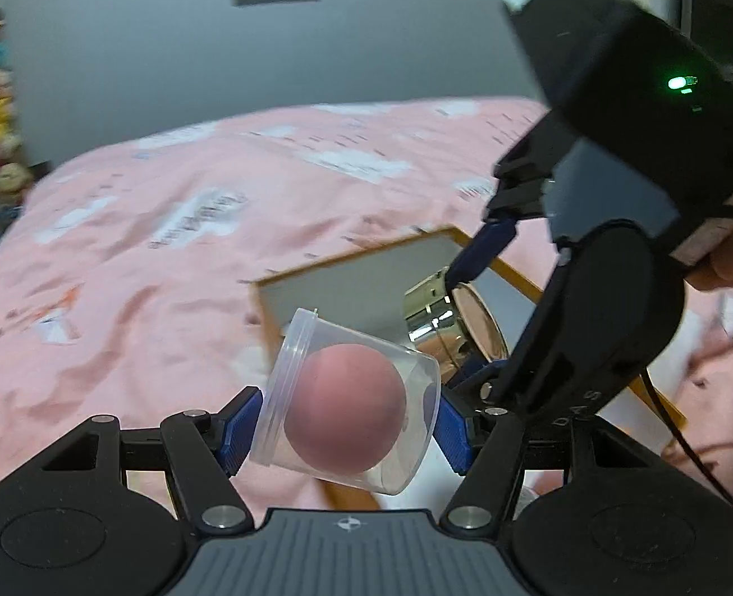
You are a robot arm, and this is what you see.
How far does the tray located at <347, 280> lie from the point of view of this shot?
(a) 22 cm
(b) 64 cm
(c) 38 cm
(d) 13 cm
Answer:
(c)
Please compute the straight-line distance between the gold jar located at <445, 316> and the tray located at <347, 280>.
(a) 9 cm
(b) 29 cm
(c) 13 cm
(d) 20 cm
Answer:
(d)
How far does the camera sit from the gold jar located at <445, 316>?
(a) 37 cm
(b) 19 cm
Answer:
(b)
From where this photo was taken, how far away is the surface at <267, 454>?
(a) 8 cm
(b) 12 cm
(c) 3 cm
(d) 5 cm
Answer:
(b)
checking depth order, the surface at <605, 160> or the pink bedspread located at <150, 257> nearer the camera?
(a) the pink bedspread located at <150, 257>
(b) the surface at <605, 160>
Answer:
(b)
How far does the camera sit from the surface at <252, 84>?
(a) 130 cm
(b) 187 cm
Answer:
(b)
